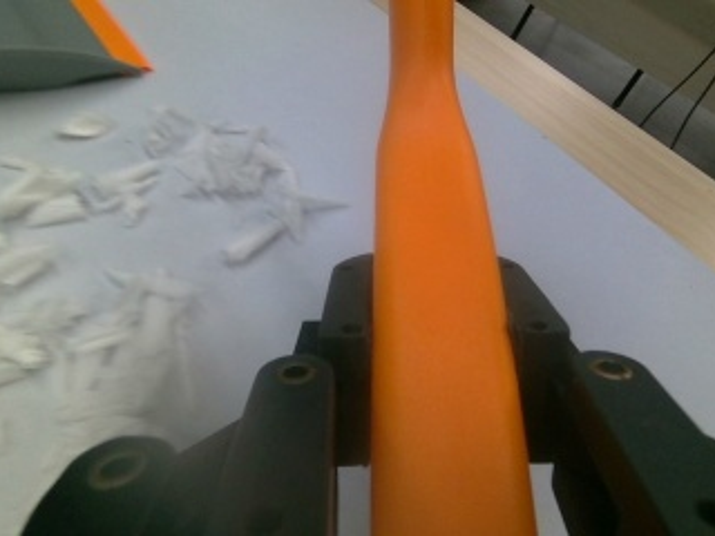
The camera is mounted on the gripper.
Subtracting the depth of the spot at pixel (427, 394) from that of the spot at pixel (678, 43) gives 987 mm.
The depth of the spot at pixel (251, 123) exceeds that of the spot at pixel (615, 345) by 50 mm.
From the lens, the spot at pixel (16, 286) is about 172 mm away.
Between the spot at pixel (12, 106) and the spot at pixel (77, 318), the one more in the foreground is the spot at pixel (77, 318).
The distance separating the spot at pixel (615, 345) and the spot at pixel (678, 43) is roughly 1200 mm.
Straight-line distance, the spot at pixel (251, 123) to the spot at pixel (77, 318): 119 mm.
